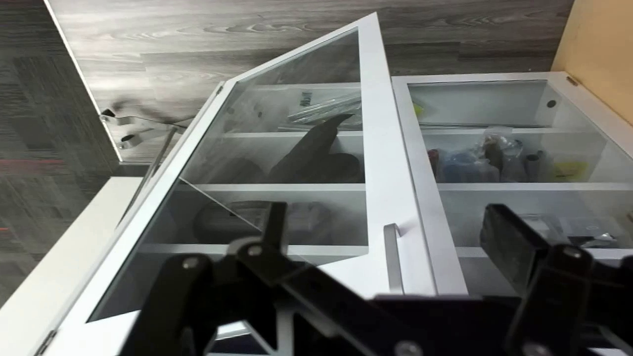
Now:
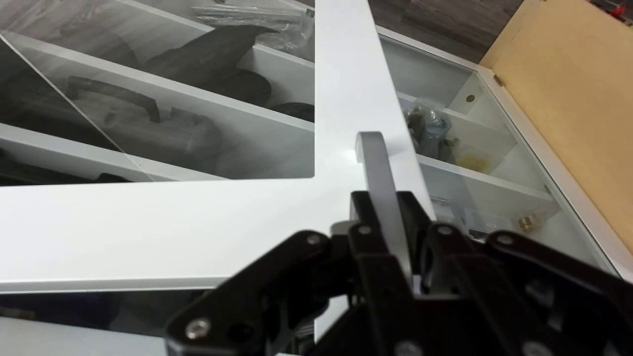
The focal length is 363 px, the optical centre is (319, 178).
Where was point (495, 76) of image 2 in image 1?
[568, 77]
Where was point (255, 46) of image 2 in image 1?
[338, 134]
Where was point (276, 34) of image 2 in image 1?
[352, 116]
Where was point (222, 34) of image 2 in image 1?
[313, 133]
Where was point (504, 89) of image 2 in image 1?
[580, 87]
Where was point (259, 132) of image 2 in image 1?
[356, 202]
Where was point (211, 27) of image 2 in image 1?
[305, 130]
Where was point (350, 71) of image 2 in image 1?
[384, 177]
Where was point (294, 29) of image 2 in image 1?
hidden
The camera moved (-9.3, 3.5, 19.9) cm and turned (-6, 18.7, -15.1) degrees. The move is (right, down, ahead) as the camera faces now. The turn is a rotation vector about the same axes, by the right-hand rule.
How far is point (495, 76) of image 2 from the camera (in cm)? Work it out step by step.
In image 1: (568, 77)
Lens distortion: small
With the camera's turn undone = (568, 77) rotated by (6, -18.7, 15.1) degrees = (445, 100)
Parallax in x = 445 − 495 = -50 px
Pixels from centre = 445 − 319 = 126 px
Depth = (focal length × move right − pixels from centre × move ahead) ÷ parallax = (363 × (-9.3) − 126 × 19.9) ÷ (-50) = (-3375.9 − 2507.4) ÷ (-50) = -5883.3 ÷ (-50) = 117.7 cm
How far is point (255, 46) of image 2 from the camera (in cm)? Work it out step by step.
In image 1: (338, 134)
Lens distortion: small
With the camera's turn undone = (338, 134) rotated by (6, -18.7, 15.1) degrees = (234, 84)
Parallax in y = 84 − 46 = 38 px
Pixels from centre = 84 − 178 = -94 px
Depth = (focal length × move down − pixels from centre × move ahead) ÷ parallax = (363 × 3.5 − (-94) × 19.9) ÷ 38 = (1270.5 − (-1870.6)) ÷ 38 = 3141.1 ÷ 38 = 82.7 cm
